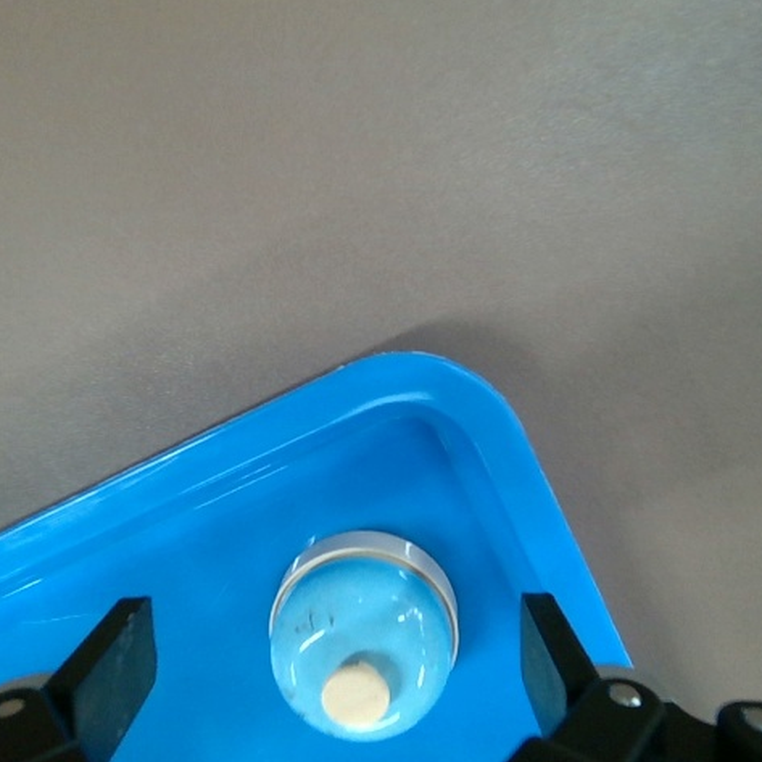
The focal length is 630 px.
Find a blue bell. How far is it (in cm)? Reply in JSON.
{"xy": [361, 630], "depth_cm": 18.5}
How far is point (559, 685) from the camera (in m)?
0.116
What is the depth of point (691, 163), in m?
0.190
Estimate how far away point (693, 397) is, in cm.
20.2
